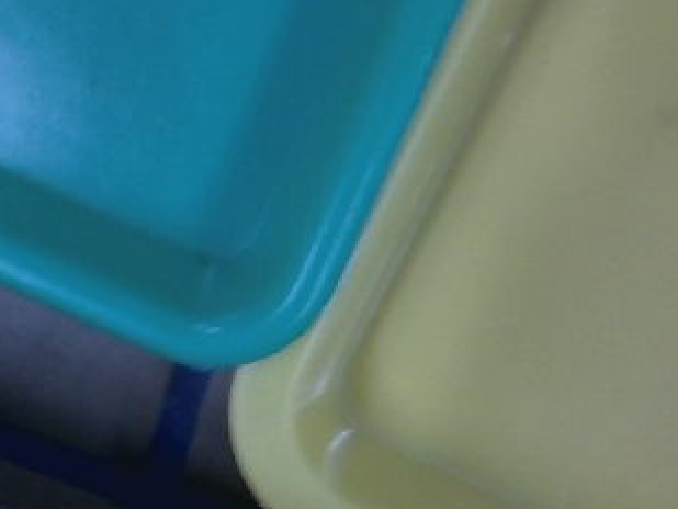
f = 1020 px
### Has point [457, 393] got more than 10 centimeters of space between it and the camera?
Yes

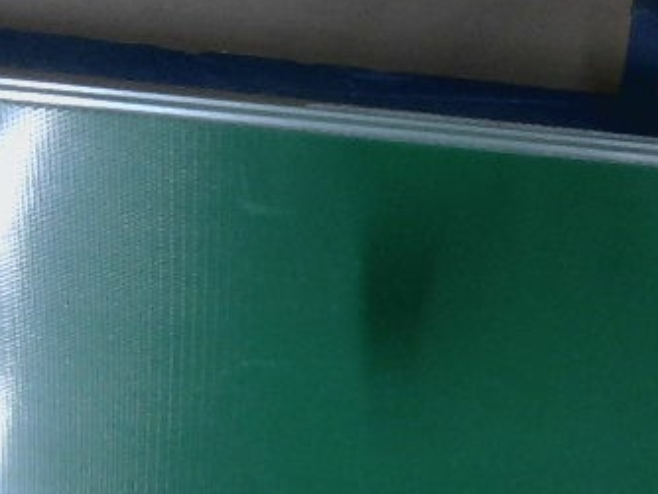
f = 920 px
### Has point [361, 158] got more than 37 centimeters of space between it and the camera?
No

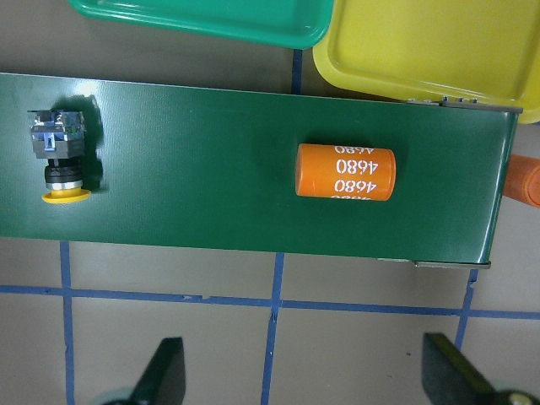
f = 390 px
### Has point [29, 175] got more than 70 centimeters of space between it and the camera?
No

